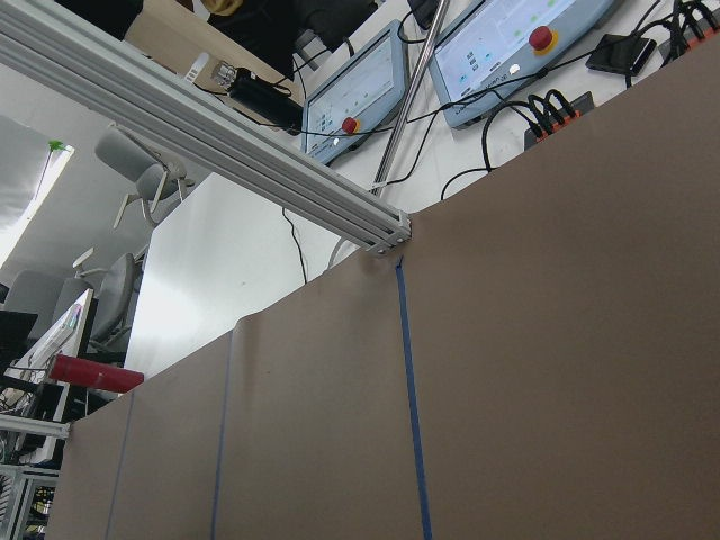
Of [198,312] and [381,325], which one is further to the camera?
[198,312]

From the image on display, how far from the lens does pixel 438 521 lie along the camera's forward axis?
49.0 cm

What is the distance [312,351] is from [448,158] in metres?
0.362

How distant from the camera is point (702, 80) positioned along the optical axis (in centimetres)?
44.6

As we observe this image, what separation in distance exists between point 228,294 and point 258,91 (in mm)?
459

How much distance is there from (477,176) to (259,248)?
59.2 cm

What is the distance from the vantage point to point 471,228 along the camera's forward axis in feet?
1.910

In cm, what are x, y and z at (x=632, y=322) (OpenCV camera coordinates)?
(22.0, 4.4, 42.1)

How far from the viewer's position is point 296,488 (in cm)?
65.3

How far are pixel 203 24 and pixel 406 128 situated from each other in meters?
0.568

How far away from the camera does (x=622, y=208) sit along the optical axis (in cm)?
46.1

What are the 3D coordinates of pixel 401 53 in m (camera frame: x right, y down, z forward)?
(0.073, -0.395, 0.957)

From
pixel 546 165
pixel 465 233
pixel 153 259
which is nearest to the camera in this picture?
pixel 546 165

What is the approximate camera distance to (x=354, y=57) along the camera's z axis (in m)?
1.076

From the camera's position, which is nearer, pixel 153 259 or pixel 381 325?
pixel 381 325

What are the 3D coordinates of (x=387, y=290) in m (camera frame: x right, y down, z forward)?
(0.033, 0.028, 0.650)

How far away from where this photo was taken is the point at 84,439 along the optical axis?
4.200ft

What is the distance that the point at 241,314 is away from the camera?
3.717 feet

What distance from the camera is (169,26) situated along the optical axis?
3.516 feet

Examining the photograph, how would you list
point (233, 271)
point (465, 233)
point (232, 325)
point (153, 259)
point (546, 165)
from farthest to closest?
1. point (153, 259)
2. point (233, 271)
3. point (232, 325)
4. point (465, 233)
5. point (546, 165)

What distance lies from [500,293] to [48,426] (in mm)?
1299

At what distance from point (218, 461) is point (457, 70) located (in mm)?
717

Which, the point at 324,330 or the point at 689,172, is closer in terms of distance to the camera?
the point at 689,172
